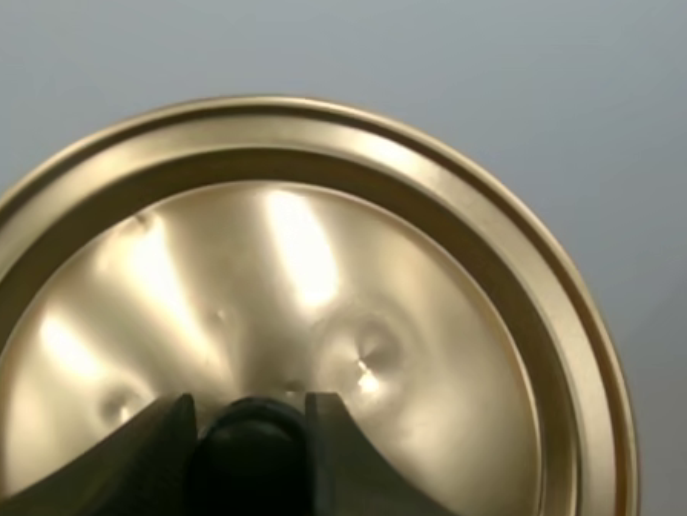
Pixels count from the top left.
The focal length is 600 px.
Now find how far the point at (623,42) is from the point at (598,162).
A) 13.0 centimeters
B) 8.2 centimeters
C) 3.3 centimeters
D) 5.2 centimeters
B)
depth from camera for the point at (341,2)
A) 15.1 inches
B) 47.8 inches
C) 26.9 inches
A)
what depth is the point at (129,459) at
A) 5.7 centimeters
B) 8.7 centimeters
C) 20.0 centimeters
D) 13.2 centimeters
B)
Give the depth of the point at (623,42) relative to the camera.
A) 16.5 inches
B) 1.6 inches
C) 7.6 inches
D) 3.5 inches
A)
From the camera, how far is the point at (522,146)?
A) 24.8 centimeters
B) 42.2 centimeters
B)
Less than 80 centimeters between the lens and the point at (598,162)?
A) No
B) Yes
B)
